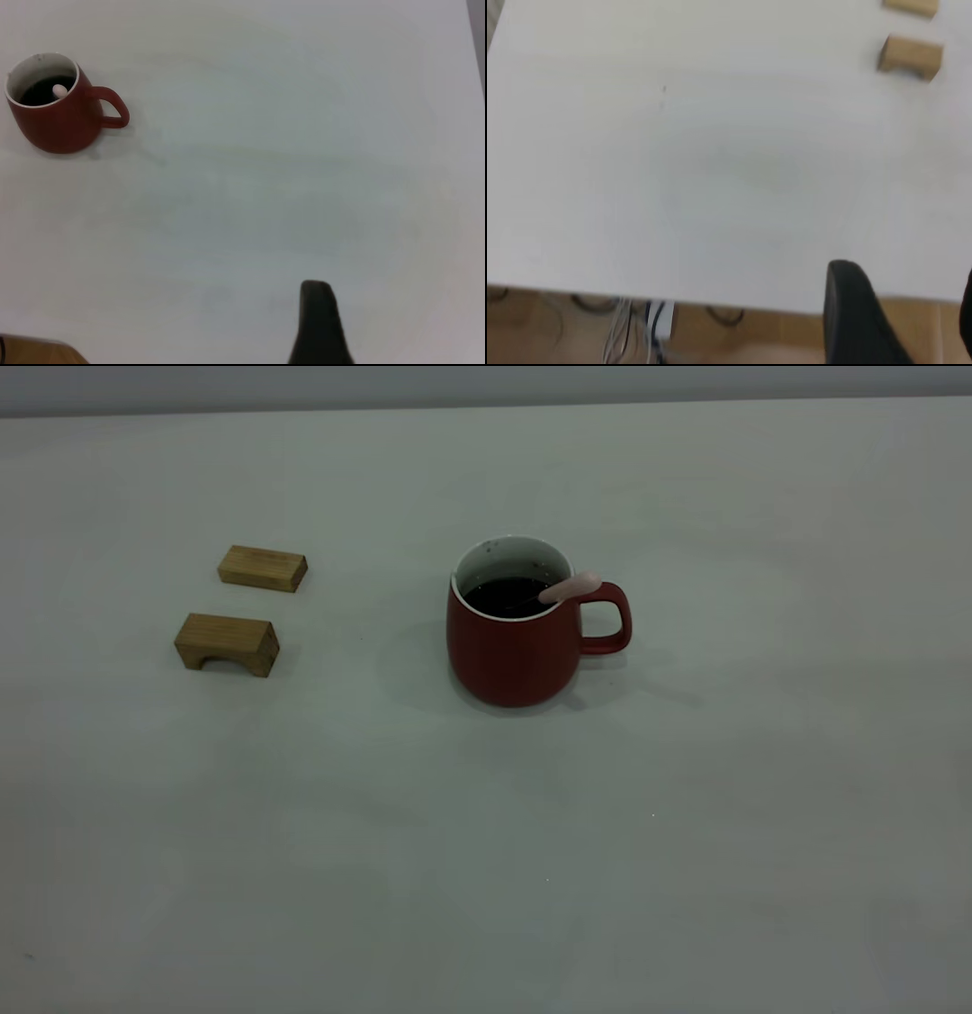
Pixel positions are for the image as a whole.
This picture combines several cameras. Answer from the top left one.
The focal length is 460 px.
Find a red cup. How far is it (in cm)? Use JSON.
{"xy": [56, 120], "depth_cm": 50.4}
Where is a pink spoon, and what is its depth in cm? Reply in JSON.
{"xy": [58, 90], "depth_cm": 52.5}
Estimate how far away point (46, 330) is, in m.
0.461
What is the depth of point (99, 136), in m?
0.573
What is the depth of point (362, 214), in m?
0.530
